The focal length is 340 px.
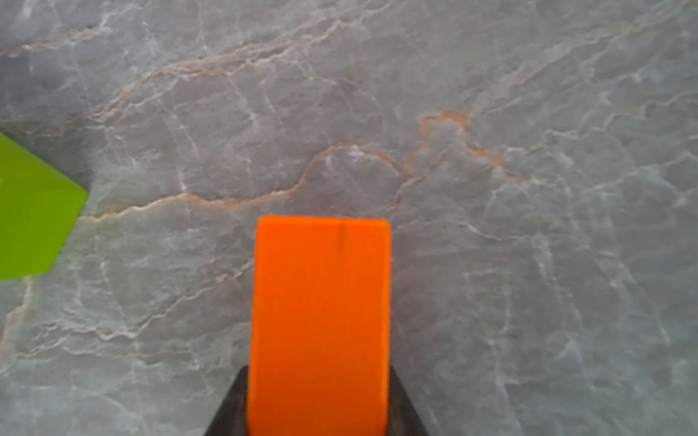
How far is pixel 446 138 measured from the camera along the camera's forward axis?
4.26 inches

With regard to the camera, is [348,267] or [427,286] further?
[427,286]

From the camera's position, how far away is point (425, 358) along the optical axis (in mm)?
106

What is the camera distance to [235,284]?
0.349 feet

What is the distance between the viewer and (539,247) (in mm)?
107

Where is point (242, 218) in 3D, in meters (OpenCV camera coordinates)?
(-0.034, 0.000, 0.107)

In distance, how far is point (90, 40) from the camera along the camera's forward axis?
0.109m

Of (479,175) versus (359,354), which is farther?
(479,175)

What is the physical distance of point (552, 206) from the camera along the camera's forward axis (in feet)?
0.352

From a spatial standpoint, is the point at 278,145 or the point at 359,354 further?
the point at 278,145

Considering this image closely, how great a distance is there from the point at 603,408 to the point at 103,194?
161 millimetres

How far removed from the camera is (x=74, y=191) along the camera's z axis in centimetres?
10.0

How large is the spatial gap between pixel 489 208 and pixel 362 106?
1.87 inches

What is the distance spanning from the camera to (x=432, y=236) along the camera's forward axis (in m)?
0.107

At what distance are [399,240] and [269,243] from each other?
4.5 cm

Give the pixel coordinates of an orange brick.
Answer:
(318, 299)

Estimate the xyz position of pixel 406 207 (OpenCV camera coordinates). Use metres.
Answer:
(0.017, -0.003, 0.107)

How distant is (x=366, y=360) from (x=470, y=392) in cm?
4.4
